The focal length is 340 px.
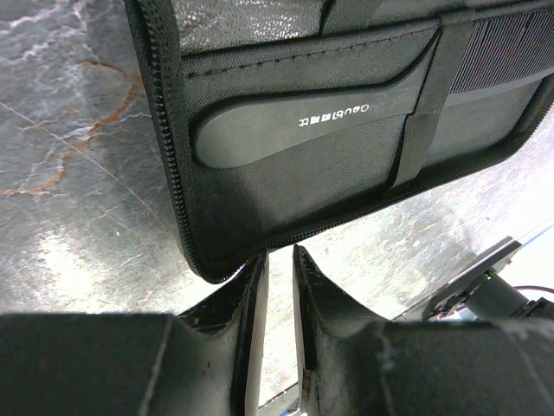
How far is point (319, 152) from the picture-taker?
0.411 ft

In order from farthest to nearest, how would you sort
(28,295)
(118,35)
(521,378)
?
(28,295) → (118,35) → (521,378)

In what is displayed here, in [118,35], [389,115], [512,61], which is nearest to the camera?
[118,35]

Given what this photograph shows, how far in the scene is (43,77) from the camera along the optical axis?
0.071m

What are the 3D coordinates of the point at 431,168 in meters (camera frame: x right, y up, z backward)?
(0.080, 0.022, -0.182)

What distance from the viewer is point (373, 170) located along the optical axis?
5.96 inches

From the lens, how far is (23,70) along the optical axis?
0.225 feet

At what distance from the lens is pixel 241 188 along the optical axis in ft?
0.376

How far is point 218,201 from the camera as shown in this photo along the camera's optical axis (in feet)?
0.368

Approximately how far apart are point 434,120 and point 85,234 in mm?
143

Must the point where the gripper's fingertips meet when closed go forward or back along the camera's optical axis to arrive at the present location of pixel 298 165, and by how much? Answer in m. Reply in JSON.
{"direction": "back", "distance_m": 0.026}

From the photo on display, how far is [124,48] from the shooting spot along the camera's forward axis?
0.248 feet

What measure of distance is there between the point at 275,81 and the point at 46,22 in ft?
0.174

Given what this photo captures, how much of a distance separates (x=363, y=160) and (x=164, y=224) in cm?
8.3

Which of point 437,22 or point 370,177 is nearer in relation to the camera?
point 437,22

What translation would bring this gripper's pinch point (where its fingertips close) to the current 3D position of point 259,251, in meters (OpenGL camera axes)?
(-0.007, 0.002, 0.015)

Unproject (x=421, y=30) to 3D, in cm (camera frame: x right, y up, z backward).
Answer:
(4.6, 5.9, -11.1)

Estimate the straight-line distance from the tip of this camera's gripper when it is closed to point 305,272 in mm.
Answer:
44

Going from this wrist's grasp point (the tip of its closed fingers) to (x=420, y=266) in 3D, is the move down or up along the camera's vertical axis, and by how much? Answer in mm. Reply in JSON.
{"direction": "down", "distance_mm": 34}

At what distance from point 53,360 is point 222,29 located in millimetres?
74

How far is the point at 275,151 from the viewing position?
10.9cm

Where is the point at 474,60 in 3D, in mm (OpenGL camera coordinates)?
(78, 61, -136)

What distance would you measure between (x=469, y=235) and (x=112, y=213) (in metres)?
0.341

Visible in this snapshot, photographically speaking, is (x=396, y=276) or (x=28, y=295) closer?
(x=28, y=295)

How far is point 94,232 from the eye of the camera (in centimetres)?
10.2

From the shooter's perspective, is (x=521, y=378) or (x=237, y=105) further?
(x=237, y=105)

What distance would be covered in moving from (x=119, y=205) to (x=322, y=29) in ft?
0.253
